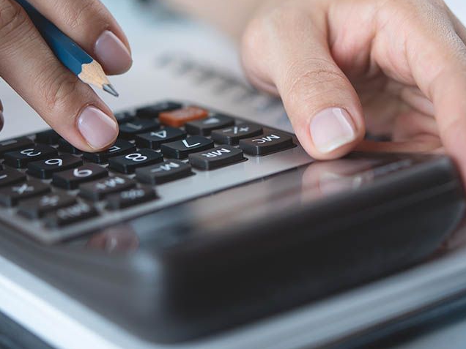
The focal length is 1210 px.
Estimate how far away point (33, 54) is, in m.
0.378
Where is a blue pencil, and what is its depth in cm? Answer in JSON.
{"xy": [59, 42], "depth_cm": 38.3}
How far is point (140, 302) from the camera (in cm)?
28.5
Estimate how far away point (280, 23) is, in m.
0.414
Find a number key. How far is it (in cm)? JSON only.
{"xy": [53, 165], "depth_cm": 35.6}
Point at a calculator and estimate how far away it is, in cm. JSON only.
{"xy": [194, 214], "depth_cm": 31.4}
